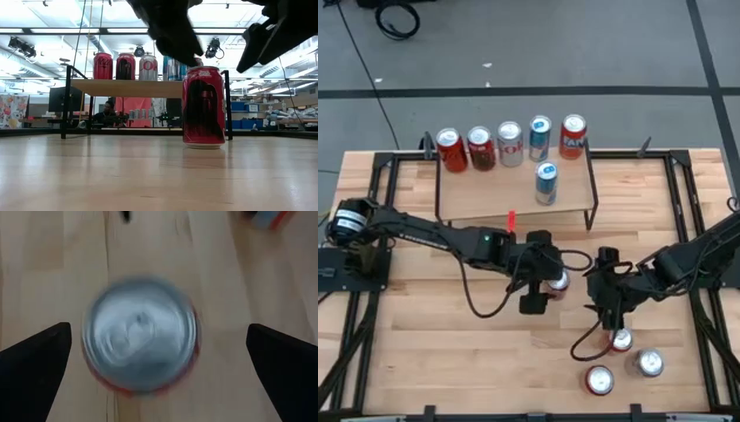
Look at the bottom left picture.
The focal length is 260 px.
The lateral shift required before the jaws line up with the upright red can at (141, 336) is 0.9cm to the left.
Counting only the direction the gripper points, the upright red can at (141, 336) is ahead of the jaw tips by 1.0cm.
